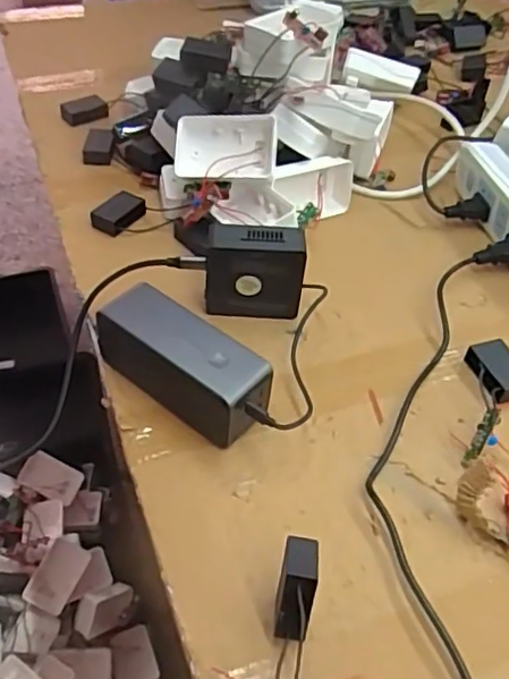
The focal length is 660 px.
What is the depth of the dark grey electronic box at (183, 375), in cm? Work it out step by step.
Edge pixels: (106, 304), (258, 418)
Physical size ≈ 13.7 cm
Size in pixels = √((258 − 106)² + (418 − 304)²) = 190 px
Depth = focal length × physical size / size in pixels = 660 × 13.7 / 190 = 47.6 cm
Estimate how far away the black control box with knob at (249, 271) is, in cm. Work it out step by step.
Edge pixels: (204, 269), (305, 269)
Physical size ≈ 8.2 cm
Size in pixels = 305 − 204 = 101 px
Depth = focal length × physical size / size in pixels = 660 × 8.2 / 101 = 53.6 cm
